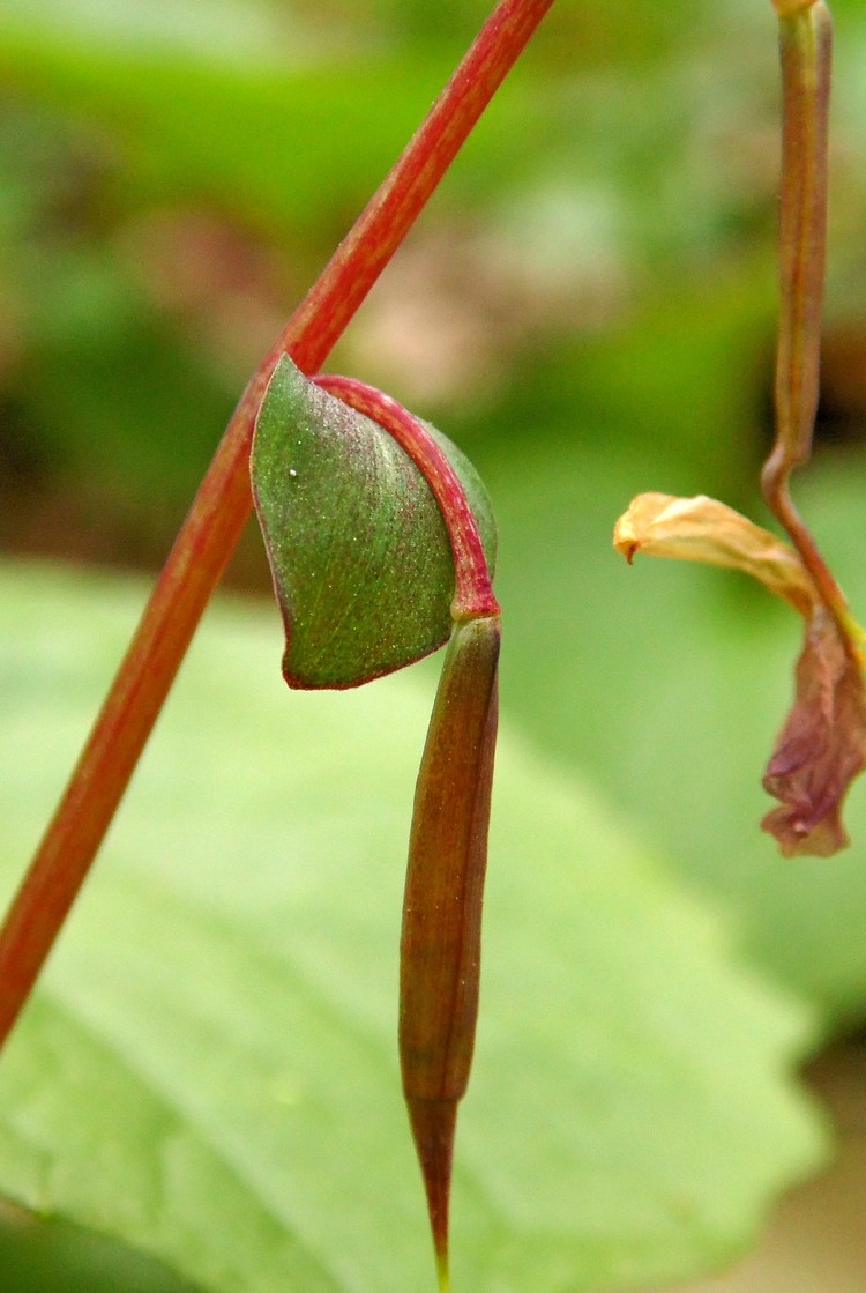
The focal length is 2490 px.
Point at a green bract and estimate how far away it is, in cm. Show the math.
Pixel: (350, 536)
Opposite edges: (285, 356), (389, 671)
Span in the image = sqrt((389 - 285)^2 + (671 - 356)^2) = 332 px
Physical span: about 1.0 cm
Depth = focal length * physical span / span in the image = 2490 * 1.0 / 332 = 7.5 cm
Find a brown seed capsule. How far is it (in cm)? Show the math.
Pixel: (446, 906)
Opposite edges: (441, 1284), (467, 622)
Span in the image = sqrt((467 - 441)^2 + (1284 - 622)^2) = 663 px
Physical span: about 2.1 cm
Depth = focal length * physical span / span in the image = 2490 * 2.1 / 663 = 7.9 cm
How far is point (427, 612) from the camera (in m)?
0.078
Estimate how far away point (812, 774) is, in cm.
8.8
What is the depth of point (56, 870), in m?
0.086
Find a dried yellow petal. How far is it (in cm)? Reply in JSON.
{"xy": [715, 542], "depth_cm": 8.7}
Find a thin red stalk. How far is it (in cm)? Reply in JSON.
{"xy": [440, 487], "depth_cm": 7.8}
